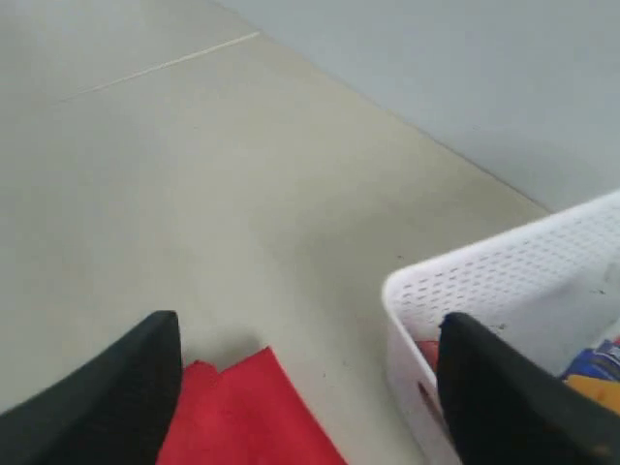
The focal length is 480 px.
lateral delta fingertips to the white lattice basket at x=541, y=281
Answer: right 15.6 cm
What's the remaining forward stroke to the white lattice basket?
Answer: 17.9 cm
